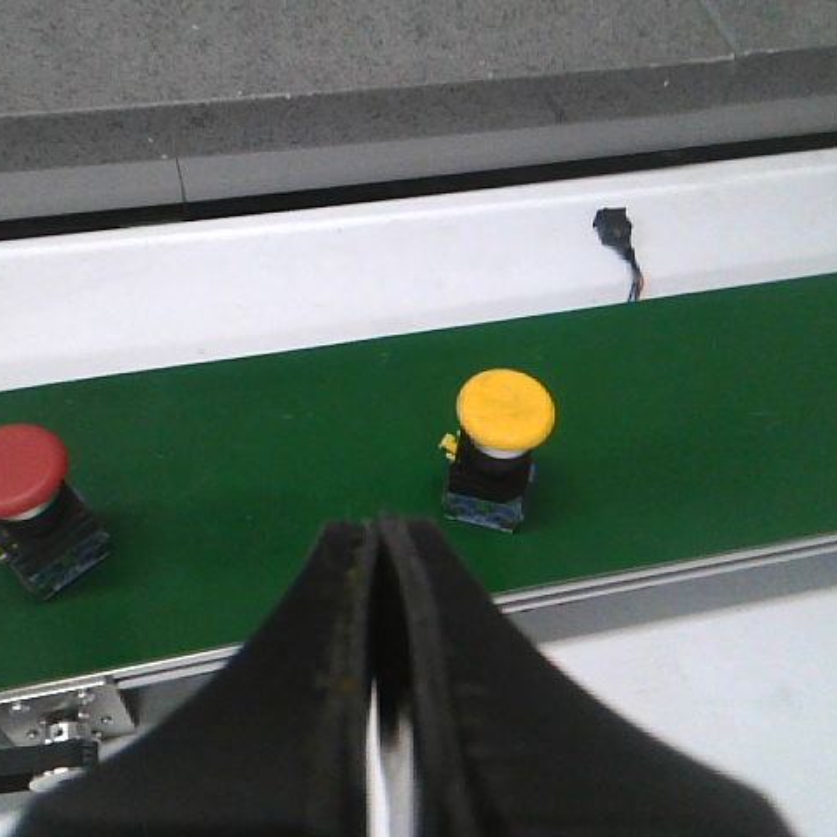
(1) Suppose the red button near (9, 471) is pushed on its left side, camera view. Does it slide toward the yellow button near (508, 414)?
Solution: Yes.
(2) If a laser pointer's dot moved from the yellow button near (508, 414) to the red button near (9, 471) on a screen displaying this picture, would it travel right or left?
Solution: Left.
